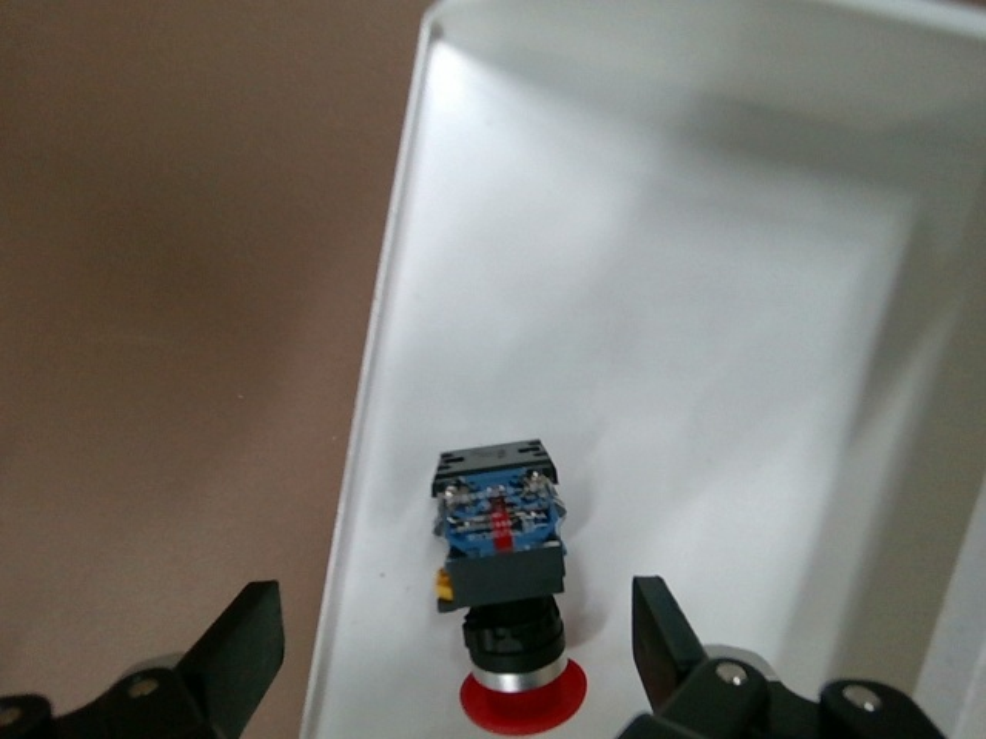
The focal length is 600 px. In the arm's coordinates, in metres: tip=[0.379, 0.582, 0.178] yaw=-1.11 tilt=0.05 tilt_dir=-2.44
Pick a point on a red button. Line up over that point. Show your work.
Red button: at (501, 562)
Spot straight below the gripper: (459, 563)
Gap right in the image ≈ 0.013 m
Gap up in the image ≈ 0.000 m
Image right, in the arm's axes = (cos(yaw), sin(yaw)) = (cos(-1.11), sin(-1.11)) = (0.445, -0.896)
Image up, in the arm's axes = (-sin(yaw), cos(yaw)) = (0.896, 0.445)
Move = gap right × image right + gap up × image up = 0.013 × (0.445, -0.896) + 0.000 × (0.896, 0.445) = (0.006, -0.012) m
New position = tip + move = (0.379, 0.582) + (0.006, -0.012) = (0.385, 0.570) m
Distance to move = √(0.006² + (-0.012)²) = 0.013 m
Lined up before the move (within 0.02 m)? 0.013 < 0.02, so yes
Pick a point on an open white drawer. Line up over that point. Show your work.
Open white drawer: at (663, 308)
Spot straight below the gripper: (459, 563)
Gap right in the image ≈ 0.076 m
Gap up in the image ≈ 0.072 m
Image right, in the arm's axes = (cos(yaw), sin(yaw)) = (cos(-1.11), sin(-1.11)) = (0.445, -0.896)
Image up, in the arm's axes = (-sin(yaw), cos(yaw)) = (0.896, 0.445)
Move = gap right × image right + gap up × image up = 0.076 × (0.445, -0.896) + 0.072 × (0.896, 0.445) = (0.098, -0.036) m
New position = tip + move = (0.379, 0.582) + (0.098, -0.036) = (0.477, 0.546) m
Distance to move = √(0.098² + (-0.036)²) = 0.104 m
Lined up before the move (within 0.02 m)? 0.104 ≥ 0.02, so no
